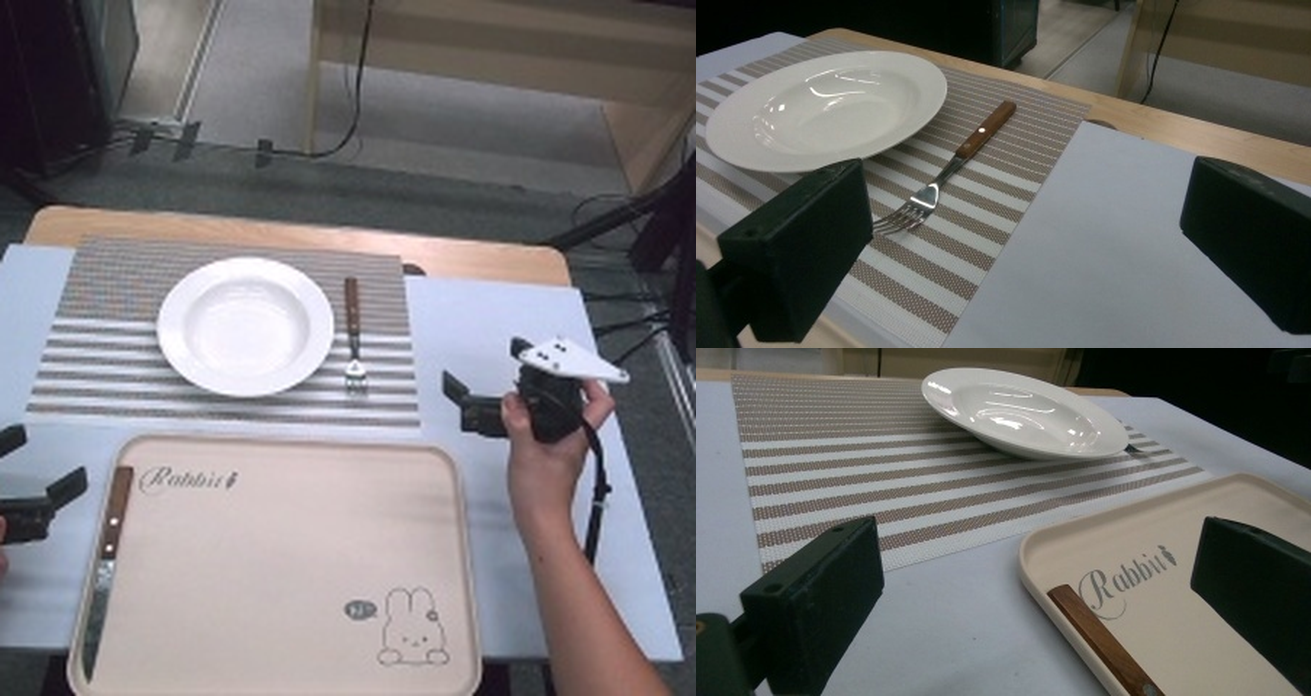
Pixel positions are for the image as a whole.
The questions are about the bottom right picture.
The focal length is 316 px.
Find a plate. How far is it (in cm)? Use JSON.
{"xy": [1023, 409], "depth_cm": 38.3}
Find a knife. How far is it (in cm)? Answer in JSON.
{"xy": [1101, 643], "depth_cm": 14.5}
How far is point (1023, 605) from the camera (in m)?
0.170
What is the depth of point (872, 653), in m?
0.134
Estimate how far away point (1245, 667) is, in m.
0.170
